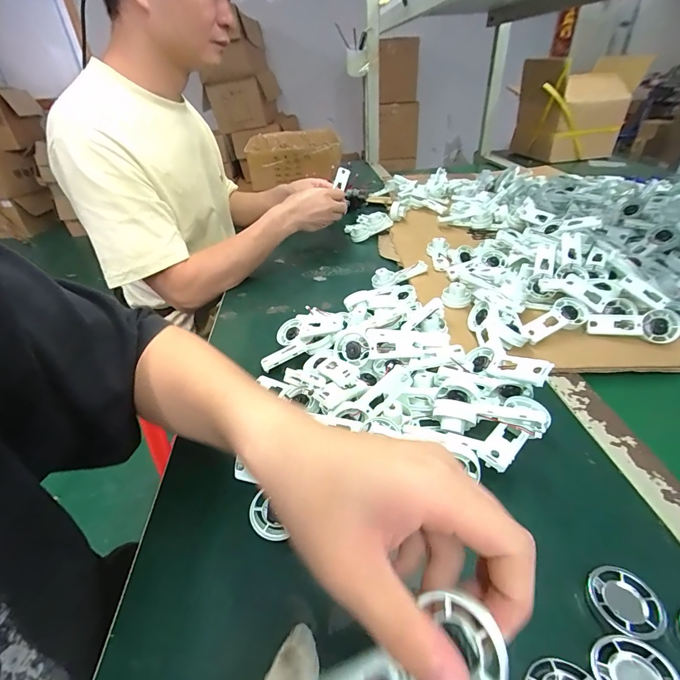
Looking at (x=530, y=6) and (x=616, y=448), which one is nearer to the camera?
(x=616, y=448)

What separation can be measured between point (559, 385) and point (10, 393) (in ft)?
1.565

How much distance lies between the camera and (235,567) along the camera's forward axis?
0.892 ft

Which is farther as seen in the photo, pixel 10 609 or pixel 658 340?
pixel 658 340

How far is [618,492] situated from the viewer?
301mm

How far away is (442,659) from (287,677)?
6.3 cm

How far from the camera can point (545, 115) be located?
116.9 centimetres

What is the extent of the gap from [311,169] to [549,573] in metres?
1.117

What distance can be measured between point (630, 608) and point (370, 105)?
169.9 cm

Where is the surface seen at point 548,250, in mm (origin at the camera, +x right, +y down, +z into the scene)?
(299, -129, 534)

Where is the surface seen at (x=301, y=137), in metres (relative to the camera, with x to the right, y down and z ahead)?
(-0.145, -0.767, 1.412)

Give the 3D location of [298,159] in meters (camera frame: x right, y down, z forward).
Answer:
(-0.124, -0.544, 1.123)

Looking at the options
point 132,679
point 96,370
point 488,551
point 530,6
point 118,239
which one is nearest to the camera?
point 488,551

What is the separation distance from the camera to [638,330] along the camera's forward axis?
0.442 meters

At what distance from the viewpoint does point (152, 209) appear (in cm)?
58.6

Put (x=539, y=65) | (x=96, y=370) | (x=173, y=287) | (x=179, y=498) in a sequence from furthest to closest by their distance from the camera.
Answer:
(x=539, y=65), (x=173, y=287), (x=179, y=498), (x=96, y=370)

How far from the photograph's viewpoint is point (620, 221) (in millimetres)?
565

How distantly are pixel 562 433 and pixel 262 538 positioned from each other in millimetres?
280

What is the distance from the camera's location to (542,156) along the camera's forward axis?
1.322 meters

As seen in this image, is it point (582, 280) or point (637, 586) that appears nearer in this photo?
point (637, 586)

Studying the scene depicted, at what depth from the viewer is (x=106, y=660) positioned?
232 millimetres

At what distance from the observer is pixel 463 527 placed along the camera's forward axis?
6.06 inches

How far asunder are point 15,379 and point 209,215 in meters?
0.576
